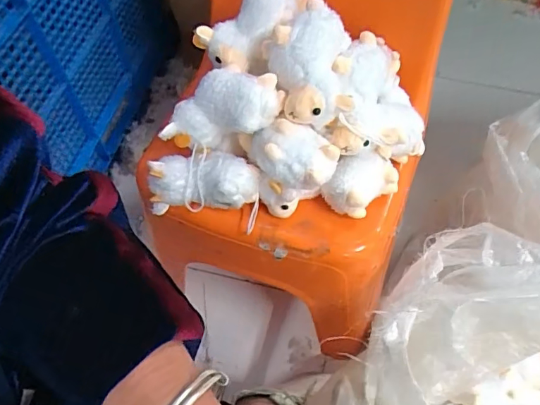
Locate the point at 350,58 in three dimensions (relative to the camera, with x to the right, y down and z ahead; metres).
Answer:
(0.084, -0.149, 0.488)

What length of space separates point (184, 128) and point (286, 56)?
0.13 meters

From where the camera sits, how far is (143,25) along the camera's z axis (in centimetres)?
104.2

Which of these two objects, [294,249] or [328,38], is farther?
[294,249]

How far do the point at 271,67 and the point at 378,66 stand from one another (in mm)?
115

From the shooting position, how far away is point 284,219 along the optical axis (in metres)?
0.54

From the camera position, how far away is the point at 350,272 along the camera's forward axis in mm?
538

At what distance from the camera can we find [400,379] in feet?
1.72

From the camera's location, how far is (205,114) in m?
0.48

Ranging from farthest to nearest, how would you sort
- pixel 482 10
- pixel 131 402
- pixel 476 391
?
pixel 482 10 > pixel 476 391 > pixel 131 402

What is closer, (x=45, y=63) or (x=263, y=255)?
(x=263, y=255)

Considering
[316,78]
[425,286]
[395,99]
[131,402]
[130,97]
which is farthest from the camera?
[130,97]

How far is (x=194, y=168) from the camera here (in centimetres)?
51.7

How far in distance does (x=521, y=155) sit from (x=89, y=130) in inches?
28.04

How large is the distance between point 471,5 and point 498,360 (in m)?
0.94

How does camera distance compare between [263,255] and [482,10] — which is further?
[482,10]

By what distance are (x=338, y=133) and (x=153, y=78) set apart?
68.3cm

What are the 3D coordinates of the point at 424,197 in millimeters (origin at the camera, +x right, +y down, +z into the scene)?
(313, -11, 945)

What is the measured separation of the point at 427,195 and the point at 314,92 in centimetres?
56.5

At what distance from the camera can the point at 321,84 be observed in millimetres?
457

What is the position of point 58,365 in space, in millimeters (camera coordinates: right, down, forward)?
(-141, 109, 318)

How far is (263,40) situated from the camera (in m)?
0.48

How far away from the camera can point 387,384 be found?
0.55 m
